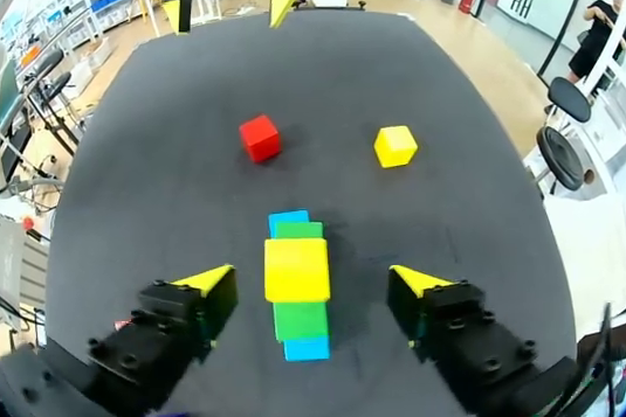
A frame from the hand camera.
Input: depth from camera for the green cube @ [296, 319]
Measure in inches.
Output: Approximately 4.9 inches.
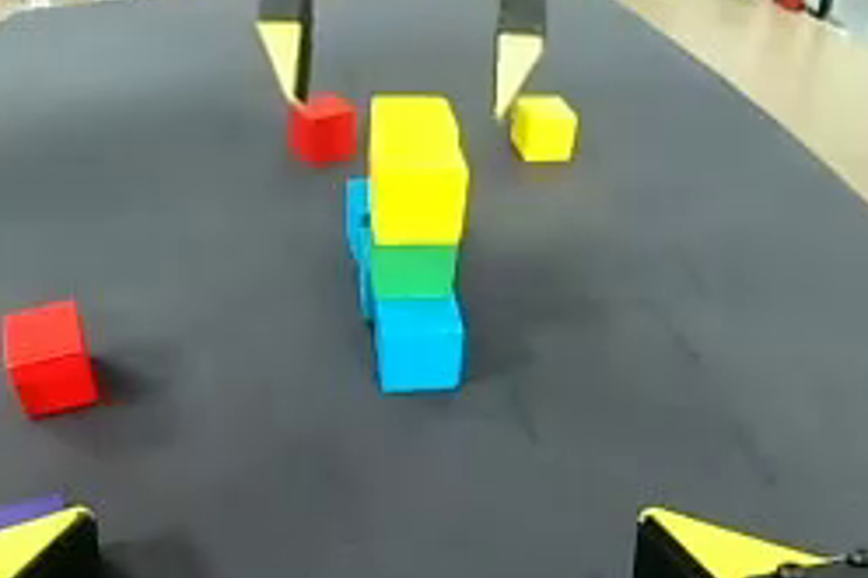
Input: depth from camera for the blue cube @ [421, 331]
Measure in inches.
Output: Approximately 10.6 inches.
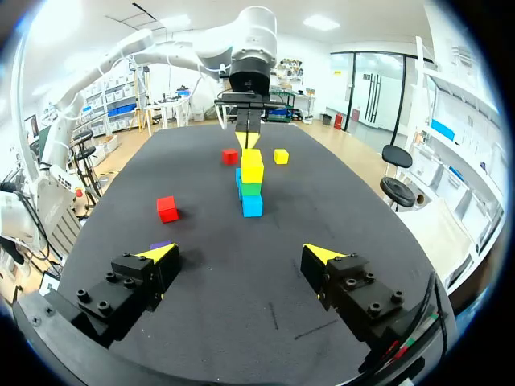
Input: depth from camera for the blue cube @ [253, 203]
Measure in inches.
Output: Approximately 10.6 inches.
